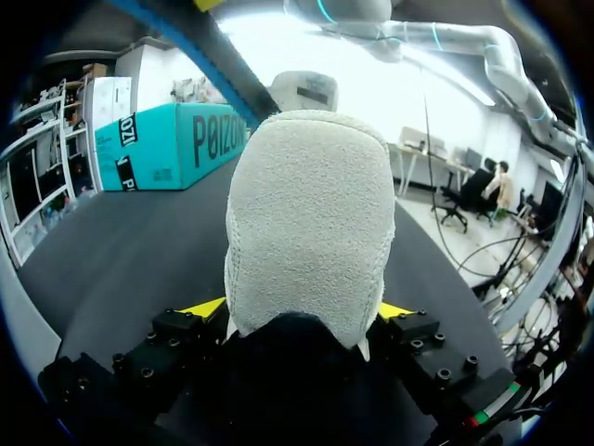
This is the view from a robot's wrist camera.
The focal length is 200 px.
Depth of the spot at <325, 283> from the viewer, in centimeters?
6.9
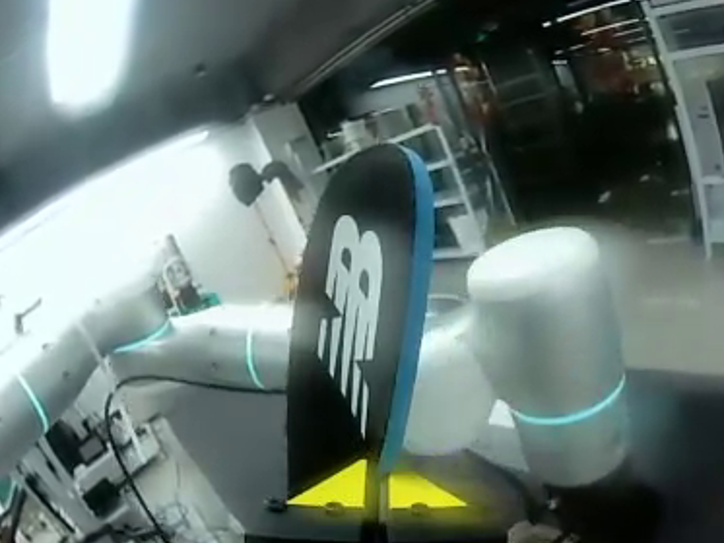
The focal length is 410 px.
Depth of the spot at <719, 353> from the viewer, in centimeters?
140.6
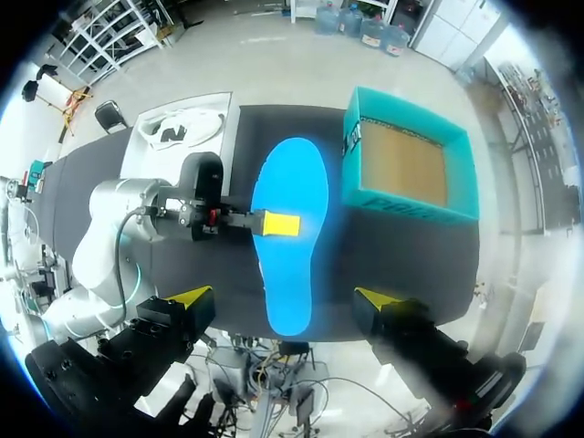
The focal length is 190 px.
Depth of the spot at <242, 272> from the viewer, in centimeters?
49.9
